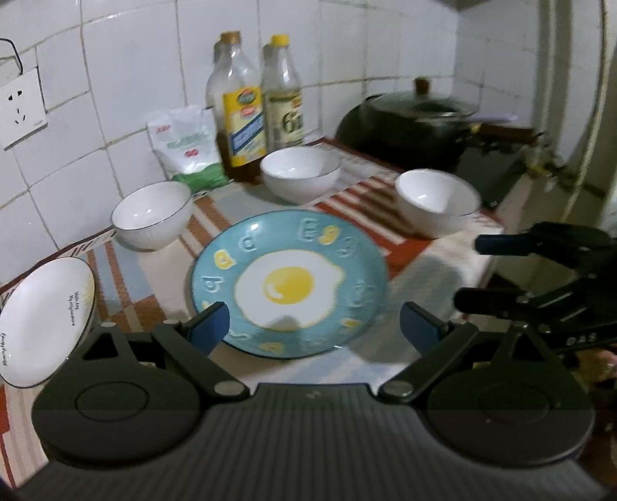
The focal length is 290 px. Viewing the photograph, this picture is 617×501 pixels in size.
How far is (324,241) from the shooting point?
348 millimetres

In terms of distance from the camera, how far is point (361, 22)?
1.785 feet

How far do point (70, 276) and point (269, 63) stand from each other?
1.551 ft

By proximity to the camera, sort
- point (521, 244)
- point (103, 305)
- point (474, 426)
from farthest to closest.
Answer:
point (103, 305)
point (521, 244)
point (474, 426)

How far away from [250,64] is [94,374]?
484 mm

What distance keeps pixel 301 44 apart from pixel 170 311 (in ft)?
1.748

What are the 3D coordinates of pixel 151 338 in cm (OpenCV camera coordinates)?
(-5.5, 3.5, 8.5)

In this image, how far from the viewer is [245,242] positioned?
0.343 metres

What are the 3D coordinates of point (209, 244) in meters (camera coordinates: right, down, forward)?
(-0.115, 0.008, 0.314)

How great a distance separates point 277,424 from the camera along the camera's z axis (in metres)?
0.049

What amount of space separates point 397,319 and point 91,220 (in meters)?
0.482

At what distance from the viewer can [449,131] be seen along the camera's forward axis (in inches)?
19.21

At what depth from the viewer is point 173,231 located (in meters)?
0.336

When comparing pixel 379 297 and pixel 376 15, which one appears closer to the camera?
pixel 379 297

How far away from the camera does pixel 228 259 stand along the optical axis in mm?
322

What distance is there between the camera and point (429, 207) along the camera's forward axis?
0.405m

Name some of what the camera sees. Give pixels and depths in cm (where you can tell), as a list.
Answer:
- white-green bag (185, 147): 42.3 cm
- white plate (42, 320)
- black lidded pot (409, 123): 50.3 cm

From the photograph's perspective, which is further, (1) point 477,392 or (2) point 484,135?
(2) point 484,135
